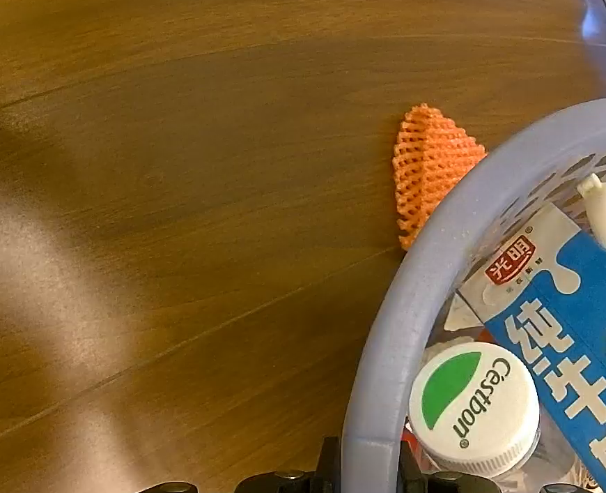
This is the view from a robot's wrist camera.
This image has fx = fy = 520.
### The spot at pixel (x=561, y=77) is how far from the camera?
18.8 inches

### If you measured from the camera, how much farther would the spot at pixel (x=556, y=74) be than the spot at pixel (x=370, y=238)?
6.5 inches

### Estimate the camera's range to the spot at pixel (x=311, y=126).
11.8 inches

